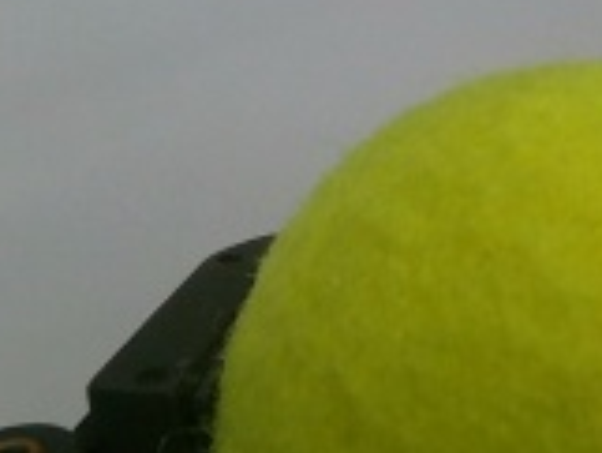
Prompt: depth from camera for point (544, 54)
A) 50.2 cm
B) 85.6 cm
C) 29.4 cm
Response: C

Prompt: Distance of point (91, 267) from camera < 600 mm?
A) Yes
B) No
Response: A

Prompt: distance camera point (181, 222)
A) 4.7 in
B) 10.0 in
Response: B

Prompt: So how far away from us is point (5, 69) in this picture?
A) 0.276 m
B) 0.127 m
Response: A

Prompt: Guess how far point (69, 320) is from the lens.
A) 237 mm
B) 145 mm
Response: A

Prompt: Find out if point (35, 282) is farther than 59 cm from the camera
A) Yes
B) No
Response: B

